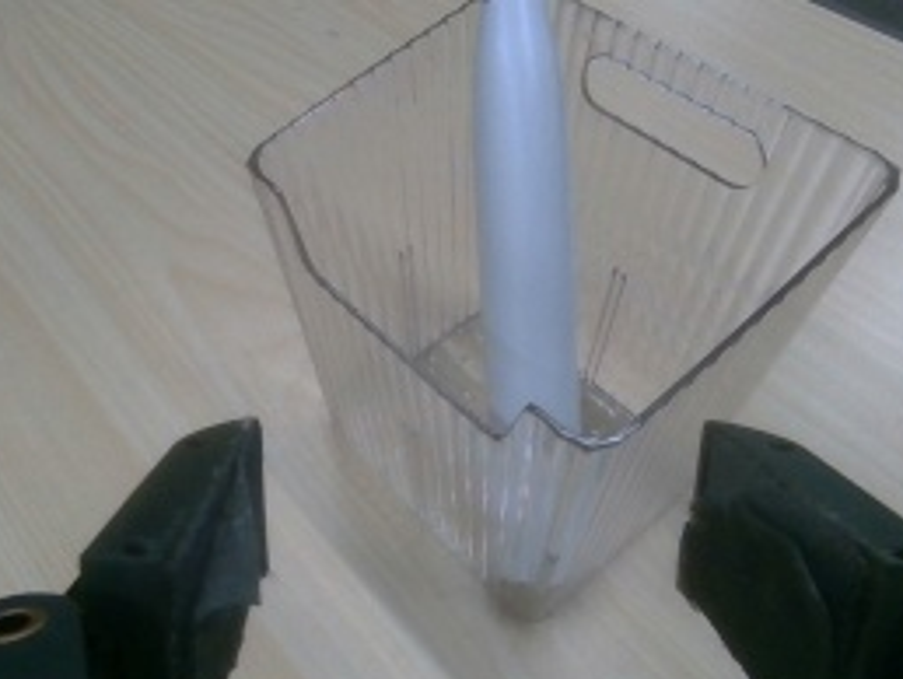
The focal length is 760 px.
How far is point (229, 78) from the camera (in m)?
0.381
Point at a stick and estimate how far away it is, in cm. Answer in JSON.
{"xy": [533, 229], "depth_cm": 17.8}
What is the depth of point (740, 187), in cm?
17.9
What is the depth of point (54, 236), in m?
0.320
